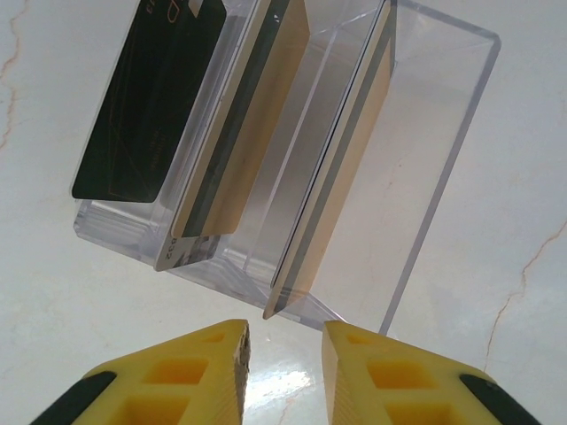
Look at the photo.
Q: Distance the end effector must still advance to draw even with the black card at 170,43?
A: 59 mm along the approach axis.
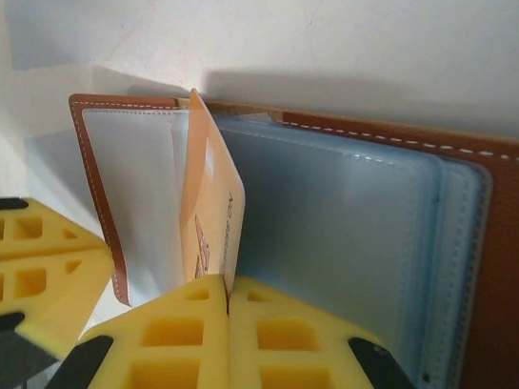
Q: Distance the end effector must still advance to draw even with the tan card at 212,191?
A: 9 mm along the approach axis.
